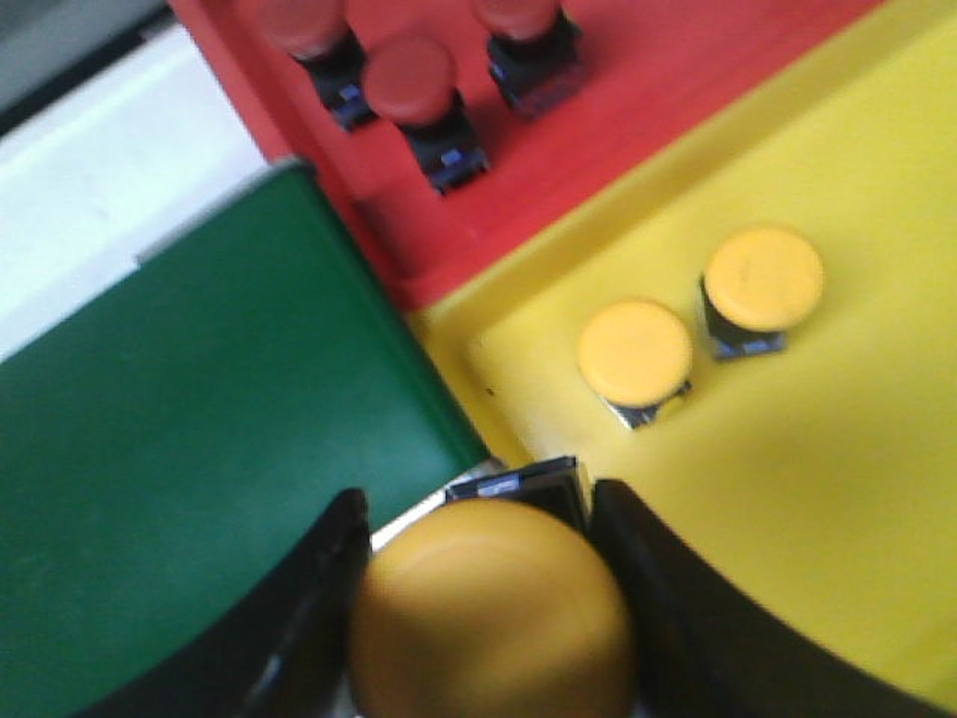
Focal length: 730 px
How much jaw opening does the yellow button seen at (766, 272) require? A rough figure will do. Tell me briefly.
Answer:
Around 36 mm, I'd say.
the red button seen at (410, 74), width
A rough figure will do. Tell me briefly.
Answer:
Just about 37 mm.
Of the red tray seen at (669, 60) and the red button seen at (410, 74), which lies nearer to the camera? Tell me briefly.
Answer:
Pretty sure it's the red button.
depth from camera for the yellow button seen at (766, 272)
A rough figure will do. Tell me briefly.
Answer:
I'd estimate 246 mm.
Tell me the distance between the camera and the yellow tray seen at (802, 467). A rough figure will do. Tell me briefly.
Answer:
The depth is 298 mm.
